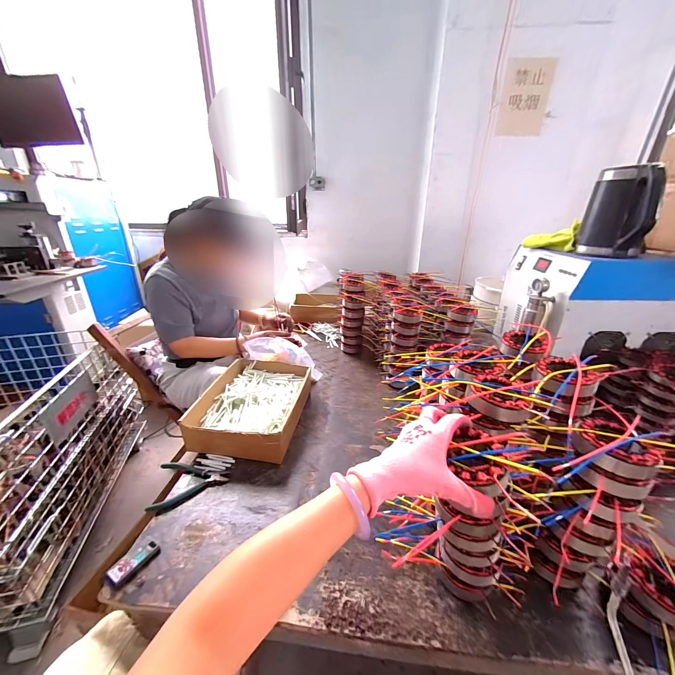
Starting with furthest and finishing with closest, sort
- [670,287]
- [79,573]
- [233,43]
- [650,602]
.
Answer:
1. [233,43]
2. [79,573]
3. [670,287]
4. [650,602]

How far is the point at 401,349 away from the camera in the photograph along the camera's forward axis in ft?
3.041

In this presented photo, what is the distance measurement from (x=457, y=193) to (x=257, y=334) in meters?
1.206

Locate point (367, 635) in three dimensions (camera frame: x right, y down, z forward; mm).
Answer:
(42, 419, 414)

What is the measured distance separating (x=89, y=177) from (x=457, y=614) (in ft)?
8.035

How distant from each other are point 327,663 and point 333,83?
242.1 centimetres

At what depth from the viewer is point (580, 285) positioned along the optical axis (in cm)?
79.3

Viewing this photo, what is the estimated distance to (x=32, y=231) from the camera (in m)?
1.345

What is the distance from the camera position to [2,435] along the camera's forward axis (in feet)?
2.344

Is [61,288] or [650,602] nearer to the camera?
[650,602]

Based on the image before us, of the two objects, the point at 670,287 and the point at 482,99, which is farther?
the point at 482,99

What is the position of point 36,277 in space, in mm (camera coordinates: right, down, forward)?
(-1387, -275, 1359)

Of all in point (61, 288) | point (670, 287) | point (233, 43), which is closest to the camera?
point (670, 287)

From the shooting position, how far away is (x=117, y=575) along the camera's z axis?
45.6 centimetres

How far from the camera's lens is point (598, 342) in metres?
0.836

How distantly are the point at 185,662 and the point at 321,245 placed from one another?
6.867 feet

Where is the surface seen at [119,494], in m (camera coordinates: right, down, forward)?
(-0.930, 0.669, 1.257)

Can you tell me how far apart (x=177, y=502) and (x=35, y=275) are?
147.4 centimetres

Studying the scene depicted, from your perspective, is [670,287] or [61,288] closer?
[670,287]

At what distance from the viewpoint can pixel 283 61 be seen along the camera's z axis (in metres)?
1.327

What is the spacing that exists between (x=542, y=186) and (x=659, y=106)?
0.834 m

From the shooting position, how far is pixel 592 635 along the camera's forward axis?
0.414 metres

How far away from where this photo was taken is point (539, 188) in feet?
4.929
